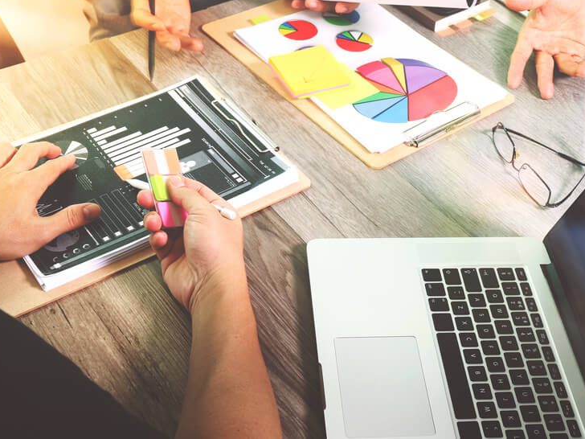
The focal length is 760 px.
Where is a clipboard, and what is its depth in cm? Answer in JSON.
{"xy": [15, 274], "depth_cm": 58.1}
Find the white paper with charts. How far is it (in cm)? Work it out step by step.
Position in the image: (384, 71)
Opposite edges: (242, 28), (495, 103)
Span in the image = sqrt((495 - 242)^2 + (103 - 28)^2) = 264 px
Actual span ≈ 26.0 cm
Distance = focal length * actual span / span in the image = 760 * 26.0 / 264 = 74.8 cm
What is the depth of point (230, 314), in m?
0.55
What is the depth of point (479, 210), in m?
0.65
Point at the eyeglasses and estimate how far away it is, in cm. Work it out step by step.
Position in the image: (530, 173)
Opposite edges: (493, 143), (578, 186)
Span in the image = sqrt((578 - 493)^2 + (186 - 143)^2) = 95 px
Actual span ≈ 8.5 cm
Distance = focal length * actual span / span in the image = 760 * 8.5 / 95 = 68.0 cm
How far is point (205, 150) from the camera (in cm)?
66.5
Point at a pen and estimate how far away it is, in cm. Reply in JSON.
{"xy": [151, 33], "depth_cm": 79.7}
